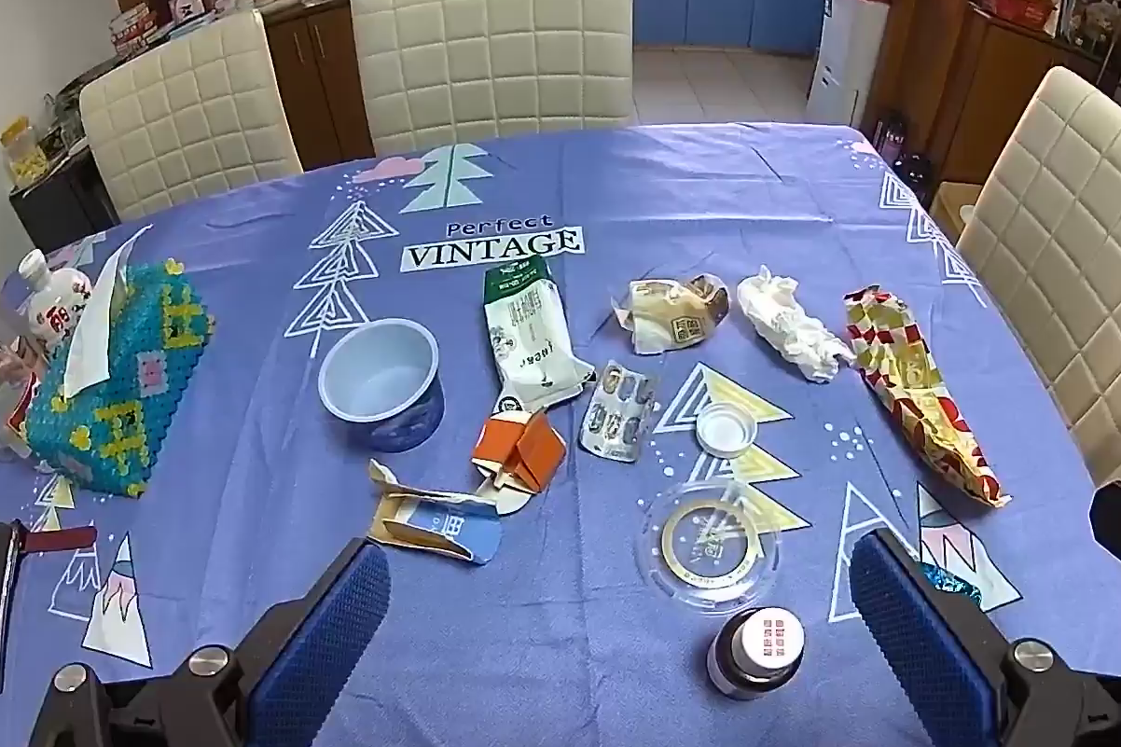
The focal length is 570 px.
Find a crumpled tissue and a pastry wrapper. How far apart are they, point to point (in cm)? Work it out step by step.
Crumpled tissue: at (792, 324), depth ~ 40.2 cm
Pastry wrapper: at (673, 311), depth ~ 40.5 cm
Difference across the image ~ 8.7 cm
Depth difference = 40.5 - 40.2 = 0.3 cm
Straight-line distance = sqrt(difference across the image**2 + depth difference**2) = sqrt(8.7**2 + 0.3**2) = 8.7 cm
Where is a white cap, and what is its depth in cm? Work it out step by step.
Position in the image: (726, 432)
Edge pixels: (695, 426), (756, 436)
Span in pixels = sqrt((756 - 695)**2 + (436 - 426)**2) = 62 px
Physical span ~ 4.2 cm
Distance from the camera = focal length * physical span / span in pixels = 570 * 4.2 / 62 = 38.6 cm
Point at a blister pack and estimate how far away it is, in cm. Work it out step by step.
Position in the image: (615, 412)
Edge pixels: (589, 402), (650, 426)
Span in pixels = sqrt((650 - 589)**2 + (426 - 402)**2) = 66 px
Physical span ~ 4.4 cm
Distance from the camera = focal length * physical span / span in pixels = 570 * 4.4 / 66 = 38.0 cm
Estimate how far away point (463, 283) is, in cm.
47.7
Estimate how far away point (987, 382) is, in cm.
41.0
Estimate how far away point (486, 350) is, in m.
0.43
